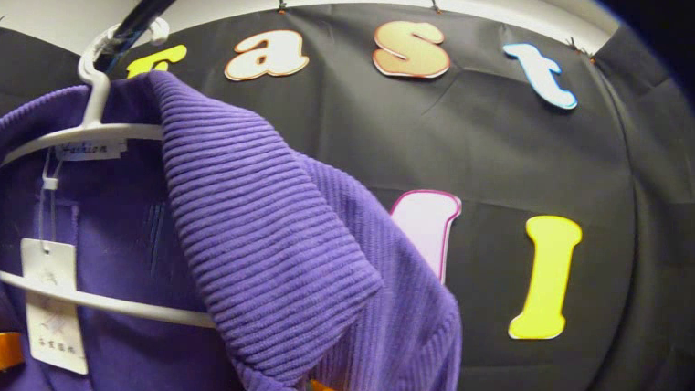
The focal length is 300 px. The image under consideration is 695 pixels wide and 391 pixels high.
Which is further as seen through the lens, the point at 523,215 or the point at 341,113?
the point at 341,113

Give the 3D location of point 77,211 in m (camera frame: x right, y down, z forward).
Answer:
(-0.141, 0.001, 0.106)

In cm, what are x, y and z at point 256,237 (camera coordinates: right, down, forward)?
(-3.0, 1.6, 9.3)

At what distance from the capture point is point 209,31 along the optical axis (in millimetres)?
783

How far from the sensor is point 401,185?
0.558 metres

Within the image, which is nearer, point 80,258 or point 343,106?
point 80,258

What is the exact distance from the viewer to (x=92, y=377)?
0.087m

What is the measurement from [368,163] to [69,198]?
51.4 cm

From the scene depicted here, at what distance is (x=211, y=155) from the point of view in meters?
0.095

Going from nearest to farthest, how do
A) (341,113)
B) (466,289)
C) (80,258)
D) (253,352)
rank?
(253,352)
(80,258)
(466,289)
(341,113)

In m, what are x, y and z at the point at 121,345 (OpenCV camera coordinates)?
(-0.116, 0.085, 0.099)

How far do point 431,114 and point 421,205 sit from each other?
0.800 ft

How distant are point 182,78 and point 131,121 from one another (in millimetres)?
801

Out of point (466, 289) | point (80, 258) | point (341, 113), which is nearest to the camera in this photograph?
point (80, 258)

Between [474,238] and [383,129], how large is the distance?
305 mm

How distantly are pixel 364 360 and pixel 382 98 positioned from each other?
2.034ft

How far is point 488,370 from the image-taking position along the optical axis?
43.8cm

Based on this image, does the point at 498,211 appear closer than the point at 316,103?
Yes

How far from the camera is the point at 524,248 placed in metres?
0.502

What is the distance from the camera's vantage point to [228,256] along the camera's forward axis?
8.6 cm

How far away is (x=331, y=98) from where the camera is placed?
2.094 feet

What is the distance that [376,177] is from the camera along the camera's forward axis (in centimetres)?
56.7

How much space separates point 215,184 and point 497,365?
0.621 meters
